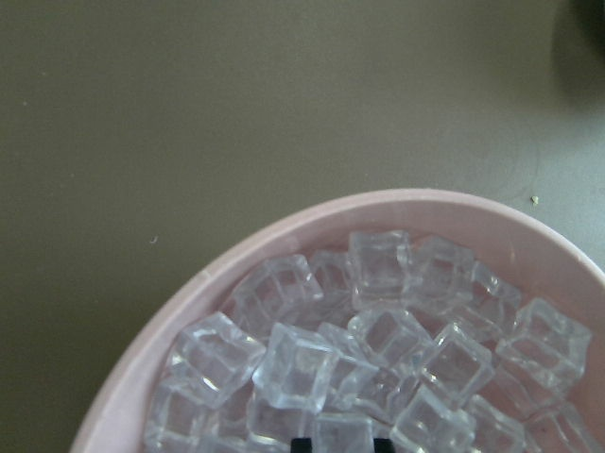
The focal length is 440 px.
Question: At what distance from the camera does point [267, 159] appear?
Answer: 0.222 m

Question: Who's closer to the camera, point [344, 176] or point [271, 284]?
Answer: point [271, 284]

Question: Estimate the true distance between point [267, 159] and point [333, 429].
Answer: 0.128 m

Question: please estimate depth for point [333, 429]
Answer: 0.158 m

Question: For this image, determine the depth of point [371, 168].
Answer: 0.238 m

